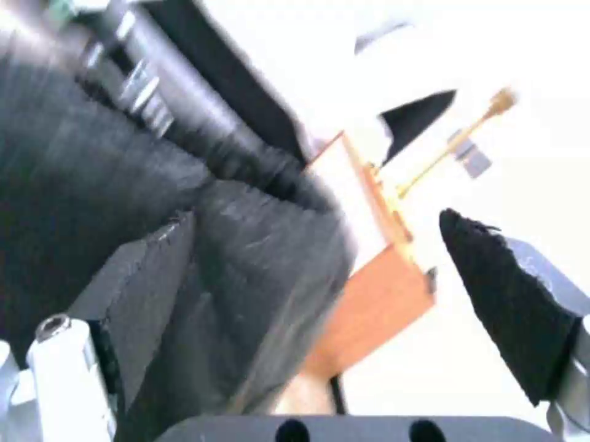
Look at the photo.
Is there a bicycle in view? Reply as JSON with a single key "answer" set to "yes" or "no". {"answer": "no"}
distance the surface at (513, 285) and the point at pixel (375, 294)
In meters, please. In the real scene, the surface at (513, 285) and the point at pixel (375, 294) are separated by 0.758 m, point to point.
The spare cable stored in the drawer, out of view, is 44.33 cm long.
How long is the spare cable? 44.33 cm long
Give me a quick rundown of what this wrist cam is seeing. The view is tilted and overexposed, with gripper fingers at the lower left and right edges. A big piece of dark fabric fills much of the left side. Behind it is an orange-brown wooden piece of furniture against a bright white background.
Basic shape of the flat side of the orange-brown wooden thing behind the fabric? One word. Rectangular
